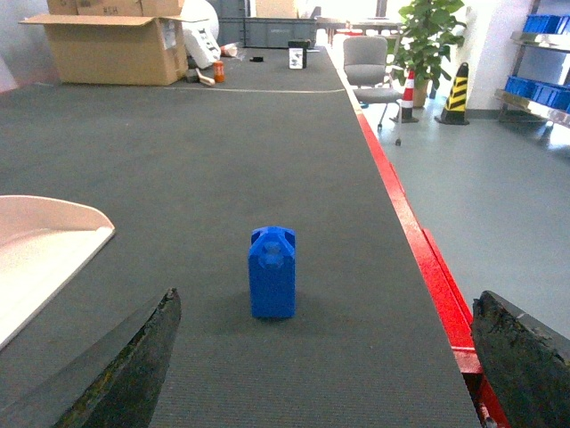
The point at <140, 121> or the point at <310, 281>, which one's closer?
=> The point at <310, 281>.
What's the camera-distance offset of the point at <142, 192> beyond the point at <266, 233>? I need it in cm.
=> 30.3cm.
Give me the depth of the point at <104, 292>. I need it in cm.
=> 40.8cm.
Camera-wise, the point at <211, 199> or the point at <305, 289>, which is closer?
=> The point at <305, 289>.
Estimate how far the point at <104, 292> lies from the point at <266, 233> in the physical scene. I need it in cm.
=> 21.5cm.
